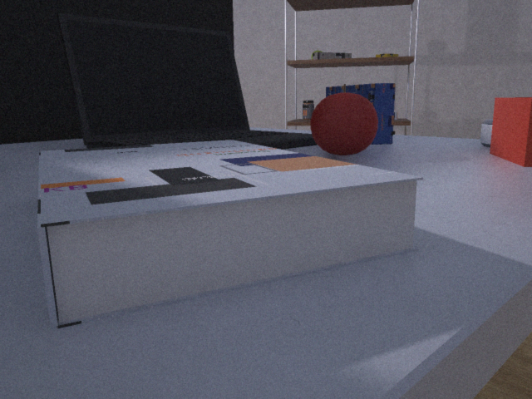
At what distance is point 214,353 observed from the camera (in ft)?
0.40

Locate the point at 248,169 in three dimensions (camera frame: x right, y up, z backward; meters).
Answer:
(-0.009, 0.015, -0.222)

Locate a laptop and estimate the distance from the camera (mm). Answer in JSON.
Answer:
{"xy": [158, 85], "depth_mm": 702}

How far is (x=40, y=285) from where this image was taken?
0.17 metres

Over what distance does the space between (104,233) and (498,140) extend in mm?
481

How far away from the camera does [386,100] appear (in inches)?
24.87

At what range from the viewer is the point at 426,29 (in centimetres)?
362.8

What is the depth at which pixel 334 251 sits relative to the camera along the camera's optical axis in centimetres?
18.1

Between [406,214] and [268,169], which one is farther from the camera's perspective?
[268,169]

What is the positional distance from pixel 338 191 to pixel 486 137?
49.3 cm

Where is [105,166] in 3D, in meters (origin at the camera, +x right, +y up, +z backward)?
(-0.087, 0.018, -0.238)

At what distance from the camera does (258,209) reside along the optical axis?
0.529 feet

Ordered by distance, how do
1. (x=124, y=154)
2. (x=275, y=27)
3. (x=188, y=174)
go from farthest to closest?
(x=275, y=27)
(x=124, y=154)
(x=188, y=174)

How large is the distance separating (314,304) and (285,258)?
2.6cm

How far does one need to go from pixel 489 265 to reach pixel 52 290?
0.16 metres

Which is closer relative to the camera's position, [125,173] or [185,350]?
[185,350]

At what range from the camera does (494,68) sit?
3.58 m

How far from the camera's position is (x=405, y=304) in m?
0.15
